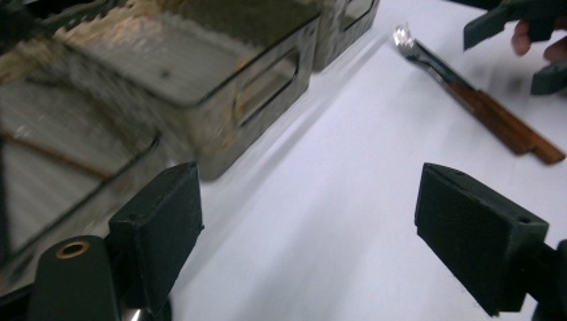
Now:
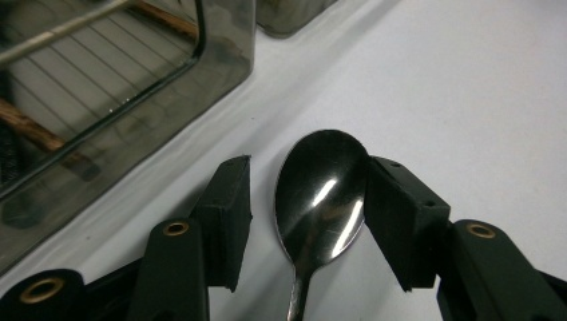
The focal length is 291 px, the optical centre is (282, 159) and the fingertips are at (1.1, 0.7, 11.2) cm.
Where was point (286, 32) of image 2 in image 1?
[213, 178]
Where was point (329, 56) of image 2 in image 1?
[246, 193]
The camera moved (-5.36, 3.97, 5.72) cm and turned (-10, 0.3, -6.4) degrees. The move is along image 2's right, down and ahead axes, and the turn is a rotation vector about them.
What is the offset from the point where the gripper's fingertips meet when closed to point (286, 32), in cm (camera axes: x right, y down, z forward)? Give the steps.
Match in image 1: (213, 178)
Lens distortion: small
With the camera's turn undone = (213, 178) rotated by (10, -0.3, 6.4) degrees = (212, 119)
Shift in y = 119 − 32 = 87 px
Pixels from centre = 119 − 159 = -40 px
Depth = (focal length × move down − pixels from centre × move ahead) / shift = (291 × 3.97 − (-40) × 5.72) / 87 = (1155.27 − (-228.8)) / 87 = 1384.07 / 87 = 15.9 cm
Right of the camera = (x − centre x) × depth / focal length = (286 − 282) × 15.9 / 291 = 0.2 cm
Down from the camera = (y − centre y) × depth / focal length = (32 − 159) × 15.9 / 291 = -6.9 cm
From the fingertips = (right, down, depth) − fingertips = (0.2, -6.9, 15.9) − (1.1, 0.7, 11.2) = (-0.9, -7.6, 4.7) cm
Between the fingers? no
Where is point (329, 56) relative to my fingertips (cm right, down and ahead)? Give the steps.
Match in image 1: (246, 193)
Lens distortion: small
With the camera's turn undone = (246, 193) rotated by (10, -0.3, 6.4) degrees = (244, 138)
Shift in x = 244 − 329 = -85 px
Pixels from centre = 244 − 282 = -38 px
Depth = (focal length × move right − pixels from centre × move ahead) / shift = (291 × (-5.36) − (-38) × 5.72) / (-85) = (-1559.76 − (-217.36)) / (-85) = -1342.4 / (-85) = 15.8 cm
Right of the camera = (x − centre x) × depth / focal length = (329 − 282) × 15.8 / 291 = 2.6 cm
Down from the camera = (y − centre y) × depth / focal length = (56 − 159) × 15.8 / 291 = -5.6 cm
From the fingertips = (right, down, depth) − fingertips = (2.6, -5.6, 15.8) − (1.1, 0.7, 11.2) = (1.5, -6.3, 4.6) cm
Between the fingers? no
